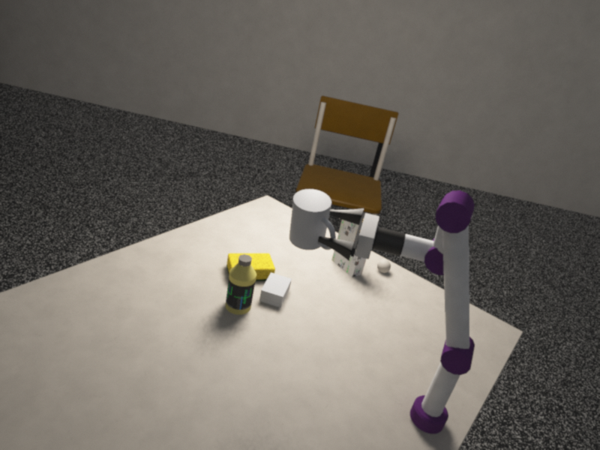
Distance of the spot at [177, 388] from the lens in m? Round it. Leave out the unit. 0.88
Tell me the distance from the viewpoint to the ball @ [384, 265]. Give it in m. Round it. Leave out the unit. 1.34
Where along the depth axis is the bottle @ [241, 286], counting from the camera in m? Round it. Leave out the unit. 1.05
